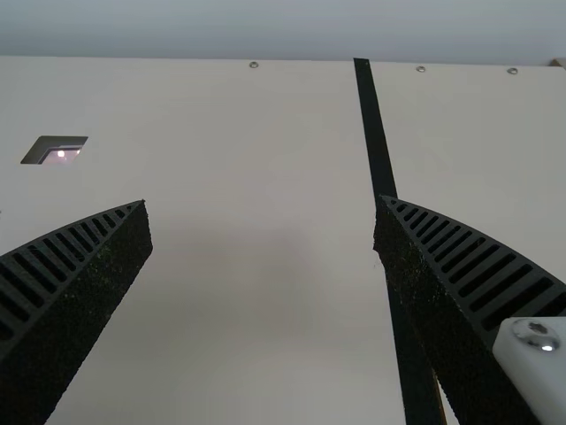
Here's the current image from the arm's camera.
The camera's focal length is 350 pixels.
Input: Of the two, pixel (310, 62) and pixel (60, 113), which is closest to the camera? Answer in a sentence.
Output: Pixel (60, 113) is nearer the lens.
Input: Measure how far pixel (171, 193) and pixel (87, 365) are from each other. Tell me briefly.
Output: approx 17.8 centimetres
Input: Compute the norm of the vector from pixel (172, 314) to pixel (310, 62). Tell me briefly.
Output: Straight line: 43.1 centimetres.
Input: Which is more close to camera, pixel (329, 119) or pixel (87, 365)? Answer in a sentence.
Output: The closer one is pixel (87, 365).
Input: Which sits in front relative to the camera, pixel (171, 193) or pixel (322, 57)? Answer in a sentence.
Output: The closer one is pixel (171, 193).
